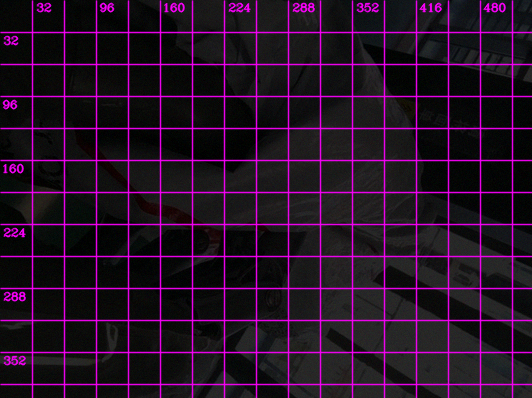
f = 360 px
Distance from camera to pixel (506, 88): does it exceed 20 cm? Yes.
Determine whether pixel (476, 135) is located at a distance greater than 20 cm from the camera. Yes.
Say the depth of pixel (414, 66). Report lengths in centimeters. ~38.3 cm.
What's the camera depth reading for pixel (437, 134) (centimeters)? ~34.5 cm.
